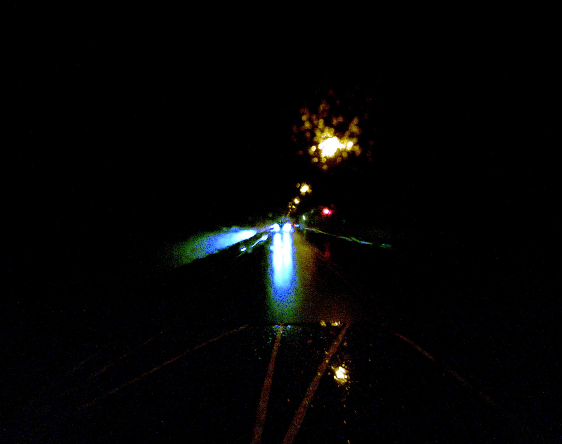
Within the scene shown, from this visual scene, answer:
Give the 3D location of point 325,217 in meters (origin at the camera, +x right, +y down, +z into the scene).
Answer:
(7.21, -1.04, 32.51)

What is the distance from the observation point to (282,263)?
8051 millimetres

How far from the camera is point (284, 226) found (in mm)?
29663

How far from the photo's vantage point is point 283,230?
1164 inches

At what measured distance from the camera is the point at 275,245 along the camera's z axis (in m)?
14.6

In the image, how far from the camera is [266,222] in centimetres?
3908

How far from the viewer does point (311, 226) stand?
165 feet

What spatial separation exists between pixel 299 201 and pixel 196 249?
2564 cm

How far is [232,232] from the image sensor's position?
1309cm

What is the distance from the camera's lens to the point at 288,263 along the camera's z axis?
8.14 metres

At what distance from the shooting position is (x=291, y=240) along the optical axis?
58.0ft

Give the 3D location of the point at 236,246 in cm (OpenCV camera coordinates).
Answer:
(-302, 146, 1311)

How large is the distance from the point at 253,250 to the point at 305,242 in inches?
209

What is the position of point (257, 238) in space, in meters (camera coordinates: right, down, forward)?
(-2.37, 1.39, 18.97)
